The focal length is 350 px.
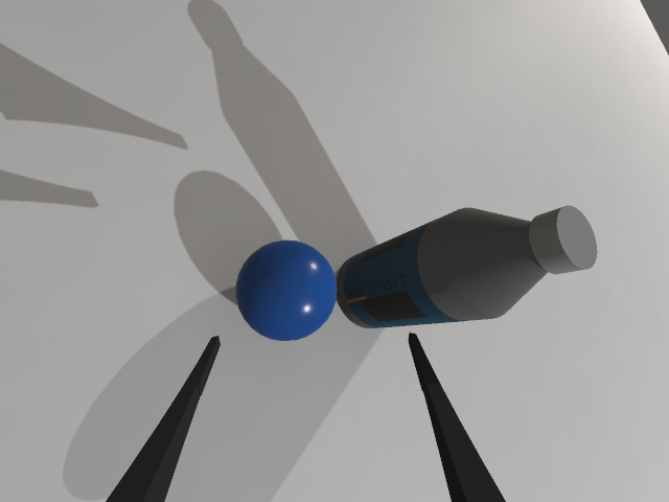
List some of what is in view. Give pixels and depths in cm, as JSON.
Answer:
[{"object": "bottle", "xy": [461, 267], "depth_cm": 18.2}, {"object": "ball", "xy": [285, 290], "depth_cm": 20.4}]

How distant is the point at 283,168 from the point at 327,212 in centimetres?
5.3

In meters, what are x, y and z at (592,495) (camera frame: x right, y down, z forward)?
(0.279, 0.264, 0.378)

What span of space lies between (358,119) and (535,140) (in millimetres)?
303

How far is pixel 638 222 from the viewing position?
58.8cm

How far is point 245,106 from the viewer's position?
0.294m

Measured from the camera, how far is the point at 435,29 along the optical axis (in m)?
0.448

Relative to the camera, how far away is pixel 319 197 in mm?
307

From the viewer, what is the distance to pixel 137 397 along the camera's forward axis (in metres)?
0.213

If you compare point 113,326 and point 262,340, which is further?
point 262,340

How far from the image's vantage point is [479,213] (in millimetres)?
194

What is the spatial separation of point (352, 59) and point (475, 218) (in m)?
0.260

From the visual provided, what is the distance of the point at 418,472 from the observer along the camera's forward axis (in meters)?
0.289

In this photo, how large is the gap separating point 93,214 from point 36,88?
0.091 meters

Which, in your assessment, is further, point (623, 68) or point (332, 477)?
point (623, 68)

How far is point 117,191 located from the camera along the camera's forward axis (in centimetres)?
23.4

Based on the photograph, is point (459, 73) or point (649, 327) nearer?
point (459, 73)

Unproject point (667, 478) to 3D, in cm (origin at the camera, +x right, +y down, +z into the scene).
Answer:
(43.0, 29.3, 45.1)
